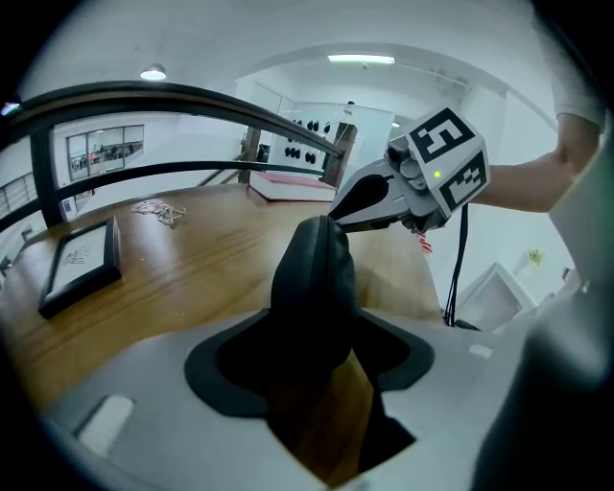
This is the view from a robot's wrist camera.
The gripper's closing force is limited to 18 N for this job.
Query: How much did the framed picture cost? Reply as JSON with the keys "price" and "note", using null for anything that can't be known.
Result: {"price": null, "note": "The photo does not show what the framed picture cost."}
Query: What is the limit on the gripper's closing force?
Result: The closing force is limited to 18 N.
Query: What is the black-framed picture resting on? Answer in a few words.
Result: On the wooden table
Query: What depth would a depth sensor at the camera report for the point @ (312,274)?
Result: approximately 9.7 centimetres
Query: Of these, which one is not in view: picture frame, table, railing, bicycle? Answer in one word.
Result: Bicycle
